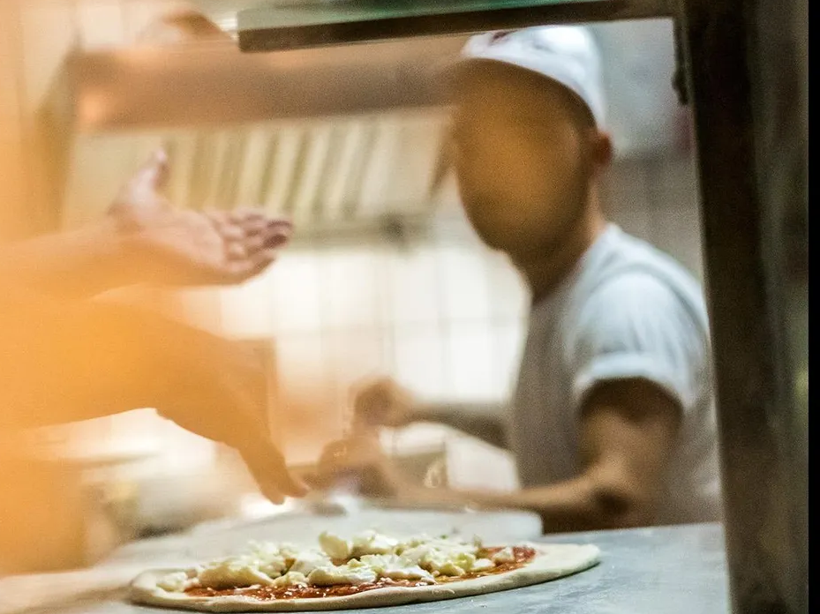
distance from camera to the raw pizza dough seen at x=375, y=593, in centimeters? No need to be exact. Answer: 112
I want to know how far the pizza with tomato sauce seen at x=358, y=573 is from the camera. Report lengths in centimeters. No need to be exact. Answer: 118
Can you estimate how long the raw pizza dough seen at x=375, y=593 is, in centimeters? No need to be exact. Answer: 30
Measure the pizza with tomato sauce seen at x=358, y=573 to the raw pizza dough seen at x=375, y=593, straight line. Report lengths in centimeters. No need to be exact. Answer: 6
